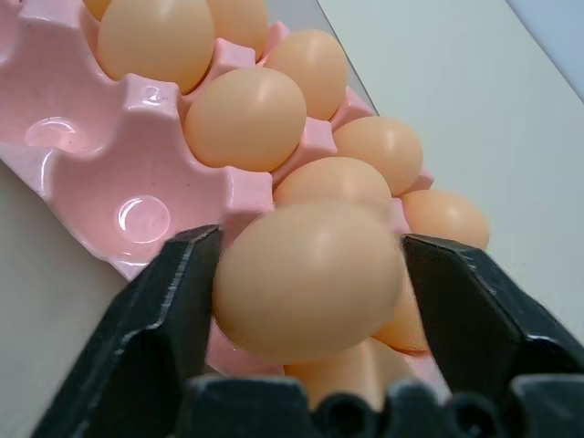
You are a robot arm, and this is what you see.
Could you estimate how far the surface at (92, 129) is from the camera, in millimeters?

128 mm

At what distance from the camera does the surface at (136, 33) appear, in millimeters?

125 mm

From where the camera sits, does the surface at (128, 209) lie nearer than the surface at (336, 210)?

no

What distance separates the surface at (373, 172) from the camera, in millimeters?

135 mm

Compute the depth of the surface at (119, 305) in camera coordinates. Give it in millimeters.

62 mm

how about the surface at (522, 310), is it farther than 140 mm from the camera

no

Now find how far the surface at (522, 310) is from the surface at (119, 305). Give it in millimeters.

70 mm

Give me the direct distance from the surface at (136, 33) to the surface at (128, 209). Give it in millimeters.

62 mm

